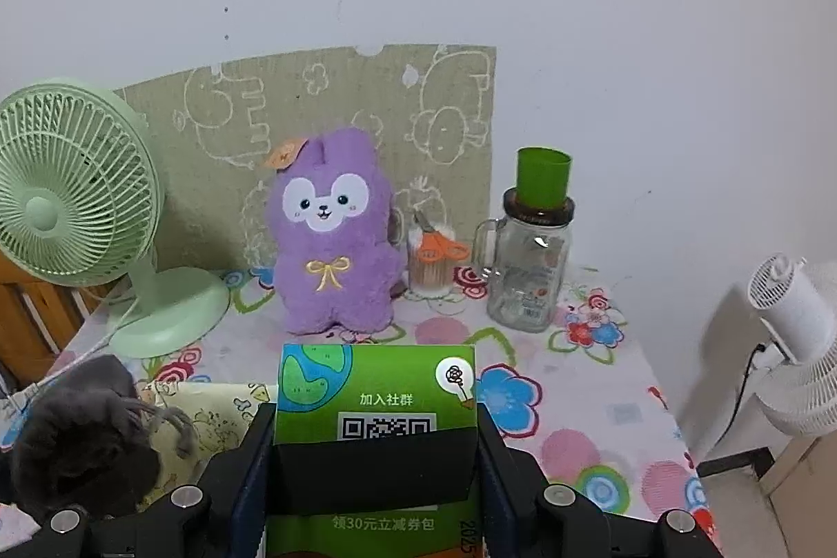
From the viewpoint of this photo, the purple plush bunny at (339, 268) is 43 cm away.
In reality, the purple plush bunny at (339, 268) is 12 cm wide.
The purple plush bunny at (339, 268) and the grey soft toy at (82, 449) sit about 33 cm from each other.
